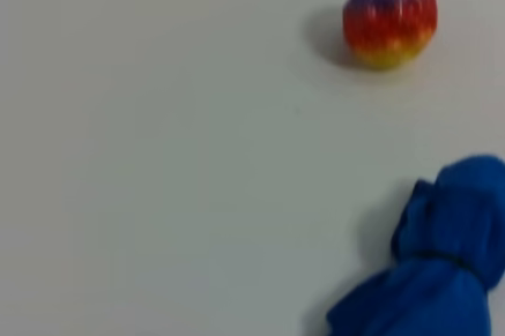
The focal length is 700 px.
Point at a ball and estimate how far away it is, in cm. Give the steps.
Pixel: (390, 14)
Opposite edges: (343, 19), (436, 19)
Apparent size = 436 − 343 = 93 px
Actual size ≈ 6.9 cm
Depth = focal length × actual size ÷ apparent size = 700 × 6.9 ÷ 93 = 51.9 cm
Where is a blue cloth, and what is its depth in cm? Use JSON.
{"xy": [410, 335], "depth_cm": 35.5}
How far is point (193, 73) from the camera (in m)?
0.53
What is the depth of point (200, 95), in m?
0.52
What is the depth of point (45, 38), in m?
0.54
